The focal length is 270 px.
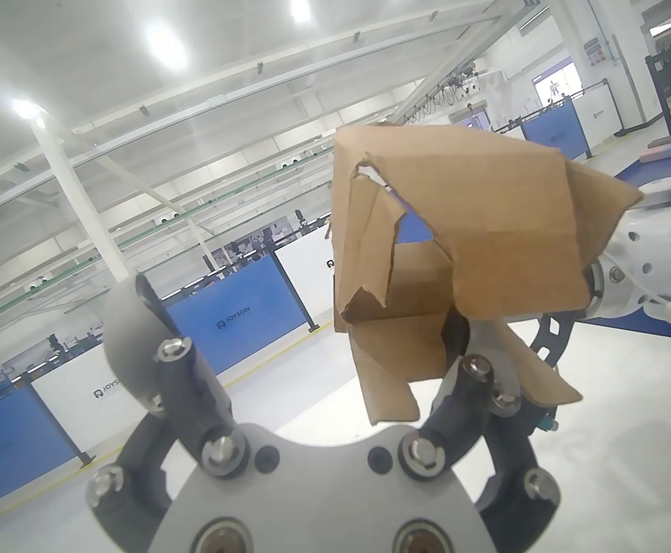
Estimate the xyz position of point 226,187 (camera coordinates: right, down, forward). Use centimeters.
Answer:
(-234.0, -191.7, 558.4)

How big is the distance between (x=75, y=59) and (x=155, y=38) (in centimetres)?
99.6

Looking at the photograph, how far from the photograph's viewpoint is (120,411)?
2.918 meters

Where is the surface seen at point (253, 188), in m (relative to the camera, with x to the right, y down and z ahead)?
(-1.764, -1.890, 5.615)

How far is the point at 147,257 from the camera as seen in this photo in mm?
5185

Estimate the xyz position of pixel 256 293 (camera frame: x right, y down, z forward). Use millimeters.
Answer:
(-937, 202, 3157)

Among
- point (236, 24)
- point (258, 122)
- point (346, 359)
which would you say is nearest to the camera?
point (346, 359)

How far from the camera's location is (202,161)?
196.21 inches

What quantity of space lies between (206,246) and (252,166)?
6.407ft

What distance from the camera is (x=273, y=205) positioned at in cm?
564.7

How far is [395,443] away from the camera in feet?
0.204

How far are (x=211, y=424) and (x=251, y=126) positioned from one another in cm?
610.8

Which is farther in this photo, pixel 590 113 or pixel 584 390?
pixel 590 113

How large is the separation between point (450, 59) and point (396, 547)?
7518 millimetres

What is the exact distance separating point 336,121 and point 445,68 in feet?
8.466

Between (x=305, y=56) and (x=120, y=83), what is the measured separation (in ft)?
9.442

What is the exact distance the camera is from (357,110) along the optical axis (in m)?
5.906

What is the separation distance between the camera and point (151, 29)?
9.715 feet

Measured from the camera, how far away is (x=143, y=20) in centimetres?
281.9

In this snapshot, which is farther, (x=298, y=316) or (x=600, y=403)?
(x=298, y=316)

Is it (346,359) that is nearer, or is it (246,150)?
(346,359)

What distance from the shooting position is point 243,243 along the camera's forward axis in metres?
5.519

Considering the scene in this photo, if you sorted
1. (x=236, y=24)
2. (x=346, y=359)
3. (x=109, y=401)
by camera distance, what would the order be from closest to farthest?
1. (x=346, y=359)
2. (x=109, y=401)
3. (x=236, y=24)
